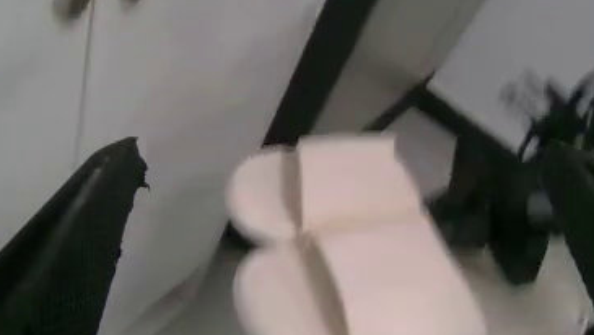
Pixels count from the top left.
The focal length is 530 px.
How far is the spot at pixel x=295, y=34 from where the picture was taken? Report lengths in mm. A rough figure will do. Digits only.
428
distance camera the spot at pixel x=28, y=20
Report lengths in mm. A rough figure will do. Digits only.
182
How far back from the spot at pixel x=140, y=23 is the spot at pixel x=202, y=43 along the optical axis? Report lengths in mm. A rough figure will do. Digits only.
60
please estimate depth for the spot at pixel x=0, y=12
Report lengths in mm. A rough figure will do. Digits only.
171
camera to the spot at pixel x=103, y=59 distance pls
Report lengths in mm. A rough figure will do. Digits only.
227
How far is the spot at pixel x=215, y=88 from me, looking through this camera? Report lengths in mm. A rough figure will do. Digits only.
347
Quick check: how far is the spot at pixel x=0, y=12 from the spot at pixel x=140, y=23? Report lengths in mm. A rough figure will do. Digits only.
73
